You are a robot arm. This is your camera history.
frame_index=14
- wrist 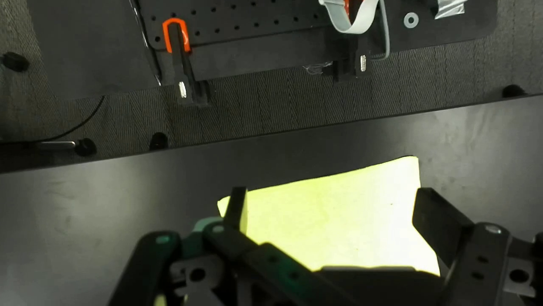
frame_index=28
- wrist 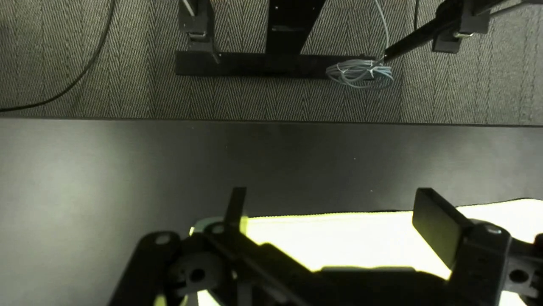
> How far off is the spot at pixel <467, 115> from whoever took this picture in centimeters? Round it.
101 cm
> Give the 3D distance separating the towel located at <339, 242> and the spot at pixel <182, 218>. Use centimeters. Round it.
16 cm
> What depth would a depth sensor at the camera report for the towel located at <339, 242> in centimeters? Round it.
32 cm
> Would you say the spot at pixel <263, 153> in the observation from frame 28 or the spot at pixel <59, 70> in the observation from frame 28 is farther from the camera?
the spot at pixel <59, 70> in the observation from frame 28
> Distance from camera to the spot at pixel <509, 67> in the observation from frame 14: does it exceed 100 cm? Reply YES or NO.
YES
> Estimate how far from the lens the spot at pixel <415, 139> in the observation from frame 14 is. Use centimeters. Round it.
54 cm
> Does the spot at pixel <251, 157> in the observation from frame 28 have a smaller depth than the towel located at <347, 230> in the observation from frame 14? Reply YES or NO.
YES
